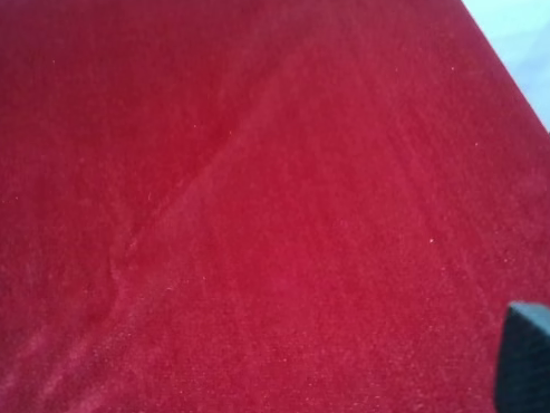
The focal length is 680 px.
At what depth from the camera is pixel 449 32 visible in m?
0.54

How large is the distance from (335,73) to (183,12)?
140mm

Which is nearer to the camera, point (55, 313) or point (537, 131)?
point (55, 313)

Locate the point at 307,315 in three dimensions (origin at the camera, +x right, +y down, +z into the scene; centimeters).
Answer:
(1.9, 6.4, 40.5)

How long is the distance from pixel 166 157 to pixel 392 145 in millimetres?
157

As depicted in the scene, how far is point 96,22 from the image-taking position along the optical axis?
1.830 ft

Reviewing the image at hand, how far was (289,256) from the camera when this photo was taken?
0.43m

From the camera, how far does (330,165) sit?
1.541ft

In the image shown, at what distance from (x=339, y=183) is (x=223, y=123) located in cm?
9.7

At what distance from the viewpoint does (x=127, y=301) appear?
1.344 ft

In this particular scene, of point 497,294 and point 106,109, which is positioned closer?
point 497,294

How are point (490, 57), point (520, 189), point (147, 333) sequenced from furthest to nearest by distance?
point (490, 57) → point (520, 189) → point (147, 333)

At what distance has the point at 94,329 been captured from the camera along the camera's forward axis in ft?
1.31

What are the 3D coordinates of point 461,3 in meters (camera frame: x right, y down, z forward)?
(0.150, -0.163, 0.567)

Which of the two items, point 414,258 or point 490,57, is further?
point 490,57

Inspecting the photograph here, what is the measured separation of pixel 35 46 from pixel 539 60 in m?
0.70

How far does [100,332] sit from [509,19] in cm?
70.1

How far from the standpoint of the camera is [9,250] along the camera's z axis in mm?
431

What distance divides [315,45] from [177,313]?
24.9cm

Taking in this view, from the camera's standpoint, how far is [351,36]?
54.4 centimetres

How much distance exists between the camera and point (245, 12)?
564 mm

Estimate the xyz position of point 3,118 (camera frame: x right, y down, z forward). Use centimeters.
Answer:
(-19.8, -6.4, 49.8)

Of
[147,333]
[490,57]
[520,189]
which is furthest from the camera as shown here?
[490,57]
